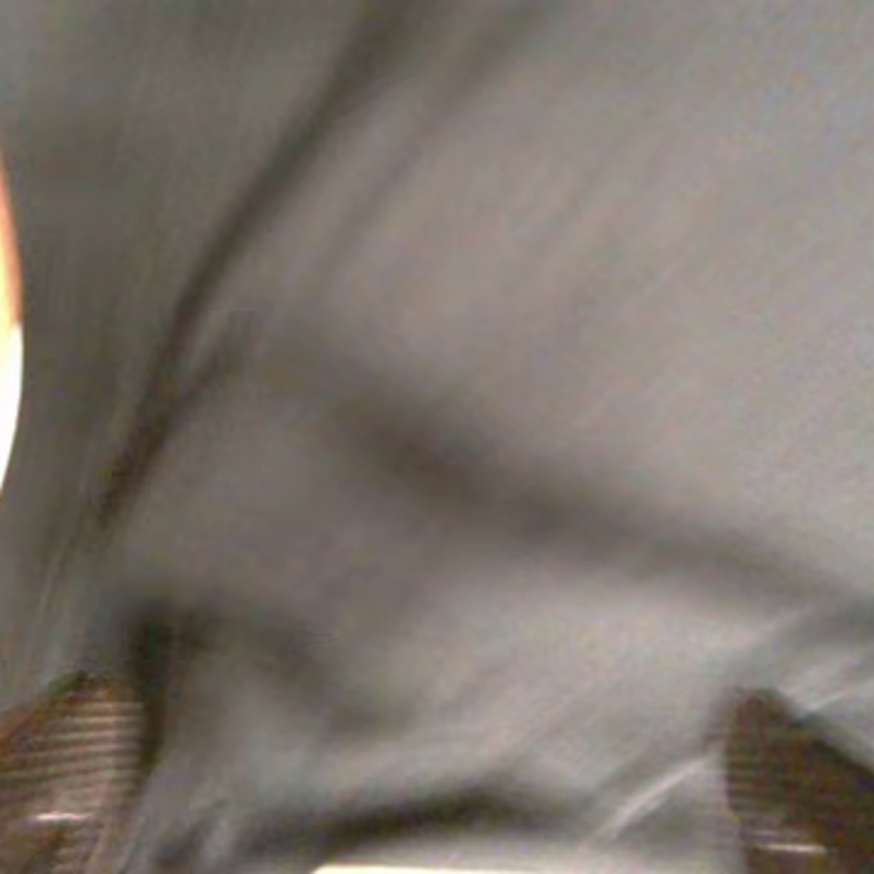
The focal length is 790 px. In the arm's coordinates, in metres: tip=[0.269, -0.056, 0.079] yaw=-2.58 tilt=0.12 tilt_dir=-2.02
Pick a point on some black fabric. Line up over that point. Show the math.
Black fabric: pixel (613, 331)
Where the gripper would land: (382, 436)
Gap right in the picture: about 0.051 m
Gap up in the picture: about 0.023 m
Picture right, in the arm's axes = (cos(yaw), sin(yaw)) = (cos(-2.58), sin(-2.58)) = (-0.846, -0.533)
Picture up, in the arm's axes = (-sin(yaw), cos(yaw)) = (0.533, -0.846)
Move = gap right * picture right + gap up * picture up = 0.051 * (-0.846, -0.533) + 0.023 * (0.533, -0.846) = (-0.031, -0.047) m
Goal = tip + move = (0.269, -0.056) + (-0.031, -0.047) = (0.238, -0.103) m
Length of the move = sqrt((-0.031)^2 + (-0.047)^2) = 0.056 m
Lined up before moving (within 0.02 m)? 0.056 >= 0.02, so no
